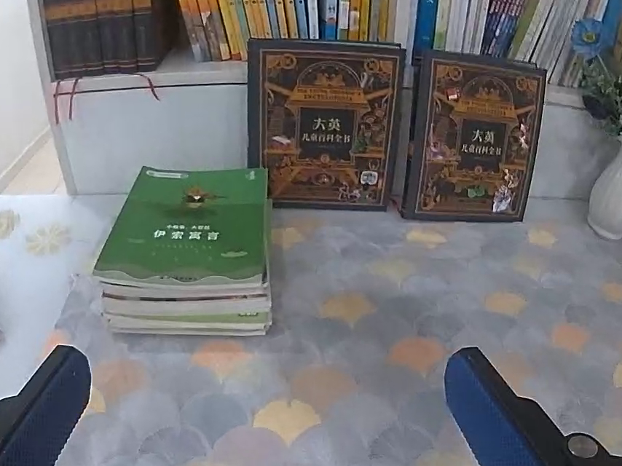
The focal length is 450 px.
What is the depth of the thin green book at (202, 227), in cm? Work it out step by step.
Actual span: about 16.6 cm
Edge pixels: (113, 225), (265, 229)
Apparent span = sqrt((265 - 113)^2 + (229 - 225)^2) = 152 px
Distance from the camera = focal length * actual span / apparent span = 450 * 16.6 / 152 = 49.1 cm
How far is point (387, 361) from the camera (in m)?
0.405
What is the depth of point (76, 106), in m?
0.579
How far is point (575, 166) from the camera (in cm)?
61.0
